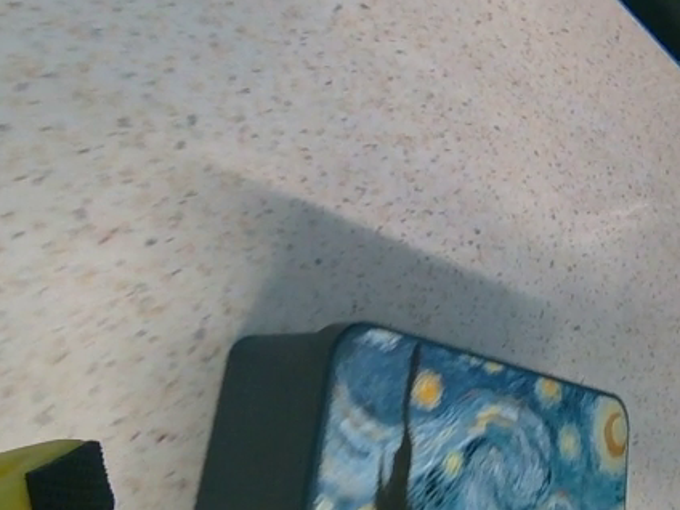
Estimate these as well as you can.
(1) What is the direct line distance between the surface at x=438, y=202 and the surface at x=270, y=497?
Solution: 18.8 cm.
(2) Could you estimate how far the surface at x=552, y=361 is from the camera?
Solution: 37.4 cm.
(3) What's the camera depth reading for the surface at x=438, y=202?
Solution: 33.2 cm.
(4) What is the direct line distance between the surface at x=578, y=228 and the surface at x=188, y=0?
Solution: 28.3 cm.
(5) What is the direct line distance between the surface at x=425, y=90 and the surface at x=552, y=361?
Solution: 18.0 cm.
(6) Say the depth of the surface at x=188, y=0.
Solution: 25.9 cm.
